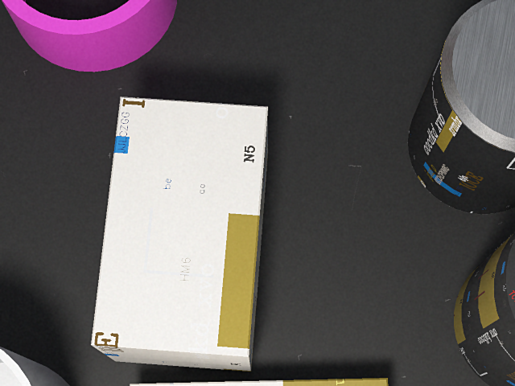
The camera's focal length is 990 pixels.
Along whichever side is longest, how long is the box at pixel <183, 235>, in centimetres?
12.6
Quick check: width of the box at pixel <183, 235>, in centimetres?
6.9
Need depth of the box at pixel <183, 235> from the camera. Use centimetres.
43.5
